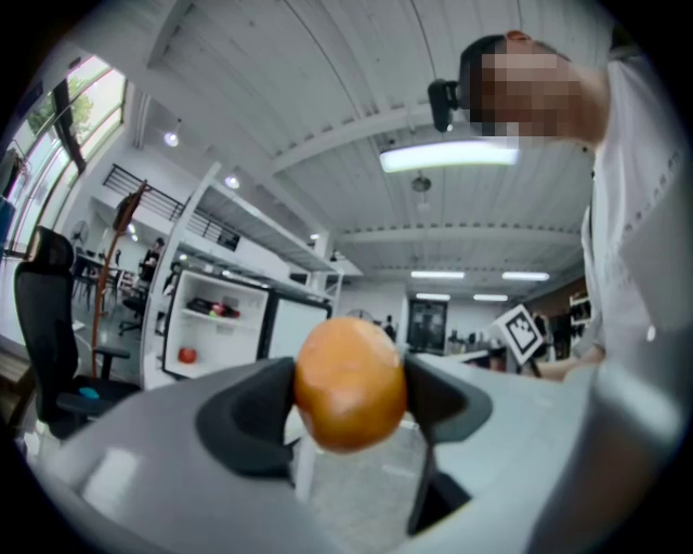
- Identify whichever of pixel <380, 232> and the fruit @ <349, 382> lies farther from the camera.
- Pixel <380, 232>.
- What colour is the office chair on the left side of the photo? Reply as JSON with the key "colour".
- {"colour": "black"}
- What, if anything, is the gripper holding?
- The gripper is holding a round orange object that looks like a fruit.
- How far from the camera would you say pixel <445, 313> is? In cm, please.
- 505 cm.
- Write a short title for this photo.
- Robot Gripper at Work in a Bright Workshop
